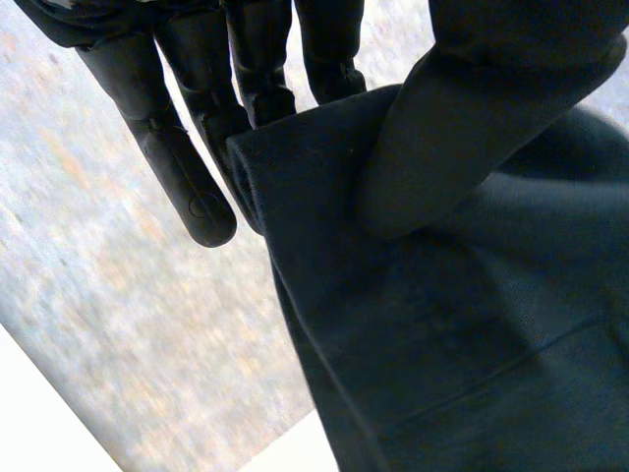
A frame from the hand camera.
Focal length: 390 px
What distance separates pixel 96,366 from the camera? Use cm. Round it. 63 cm
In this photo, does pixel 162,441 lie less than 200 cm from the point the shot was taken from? Yes
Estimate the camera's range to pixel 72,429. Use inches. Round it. 24 in
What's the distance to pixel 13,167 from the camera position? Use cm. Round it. 60 cm
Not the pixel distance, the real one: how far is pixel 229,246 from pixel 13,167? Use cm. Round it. 36 cm
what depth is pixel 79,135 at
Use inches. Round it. 25 in
